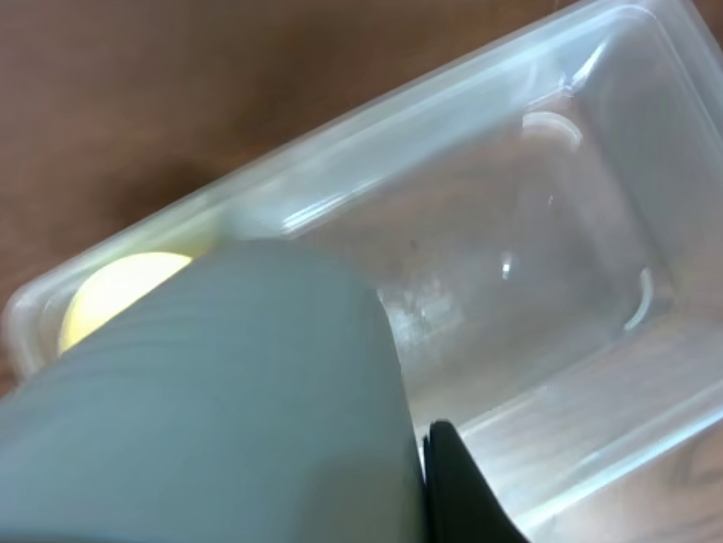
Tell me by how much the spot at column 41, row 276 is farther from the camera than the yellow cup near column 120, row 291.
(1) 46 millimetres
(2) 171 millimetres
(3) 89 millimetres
3
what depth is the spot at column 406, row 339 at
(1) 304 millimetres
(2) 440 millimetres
1
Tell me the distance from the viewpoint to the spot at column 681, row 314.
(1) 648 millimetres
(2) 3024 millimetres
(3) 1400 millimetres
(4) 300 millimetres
4
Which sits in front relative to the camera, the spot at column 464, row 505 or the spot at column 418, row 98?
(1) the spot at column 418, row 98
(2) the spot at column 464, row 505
2
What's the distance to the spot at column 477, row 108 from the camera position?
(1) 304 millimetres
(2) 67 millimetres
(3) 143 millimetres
1
